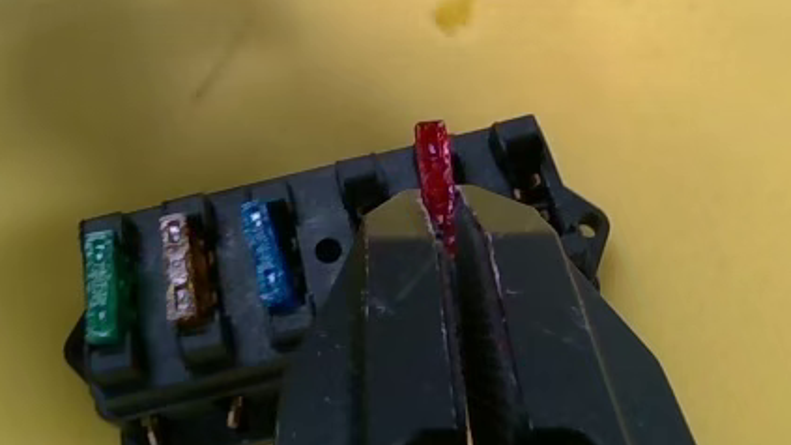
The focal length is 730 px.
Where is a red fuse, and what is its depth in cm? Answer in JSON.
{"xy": [432, 143], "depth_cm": 11.0}
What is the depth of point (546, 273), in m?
0.07
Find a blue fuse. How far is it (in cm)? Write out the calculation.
Position in the image: (273, 279)
Edge pixels: (254, 201), (281, 312)
Size in the image = sqrt((281 - 254)**2 + (312 - 201)**2) = 114 px
Physical size ~ 2.0 cm
Depth = focal length * physical size / size in the image = 730 * 2.0 / 114 = 12.8 cm
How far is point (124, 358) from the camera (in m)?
0.12
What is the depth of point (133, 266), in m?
0.13
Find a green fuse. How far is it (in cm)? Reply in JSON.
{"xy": [107, 311], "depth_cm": 12.0}
